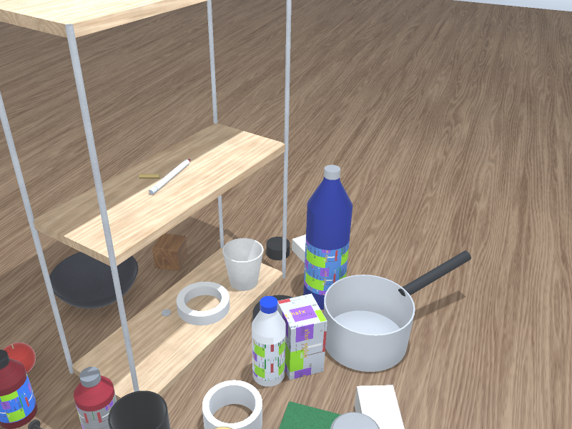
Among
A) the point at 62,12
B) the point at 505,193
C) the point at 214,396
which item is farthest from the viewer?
the point at 505,193

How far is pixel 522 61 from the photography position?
8.659ft

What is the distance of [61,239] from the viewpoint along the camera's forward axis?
840 millimetres

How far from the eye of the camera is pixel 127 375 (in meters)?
1.019

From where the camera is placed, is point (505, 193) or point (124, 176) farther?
point (505, 193)

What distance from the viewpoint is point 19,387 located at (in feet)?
2.989

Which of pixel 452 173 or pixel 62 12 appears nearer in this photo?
pixel 62 12

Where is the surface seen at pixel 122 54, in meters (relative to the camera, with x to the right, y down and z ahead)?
(-0.750, -0.733, 2.619)

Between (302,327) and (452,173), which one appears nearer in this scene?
(302,327)

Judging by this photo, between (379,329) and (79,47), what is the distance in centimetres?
219.7

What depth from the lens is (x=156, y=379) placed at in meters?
1.014

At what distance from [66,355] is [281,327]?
0.389 m

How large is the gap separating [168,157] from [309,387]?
48.9 centimetres

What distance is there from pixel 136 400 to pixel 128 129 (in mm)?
1232

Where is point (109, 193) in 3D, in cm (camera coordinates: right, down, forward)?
(-29.0, -3.5, 93.5)

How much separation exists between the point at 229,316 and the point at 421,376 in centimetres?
38.9

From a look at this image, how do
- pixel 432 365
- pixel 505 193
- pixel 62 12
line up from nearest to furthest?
pixel 62 12, pixel 432 365, pixel 505 193

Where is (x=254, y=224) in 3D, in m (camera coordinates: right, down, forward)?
(-0.081, 0.025, 1.462)

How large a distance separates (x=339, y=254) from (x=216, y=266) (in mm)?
313

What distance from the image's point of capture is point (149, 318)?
45.01 inches

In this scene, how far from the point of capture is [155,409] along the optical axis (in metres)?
0.896

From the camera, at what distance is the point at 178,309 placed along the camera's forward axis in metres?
1.141

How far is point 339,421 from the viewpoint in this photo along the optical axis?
0.833 meters
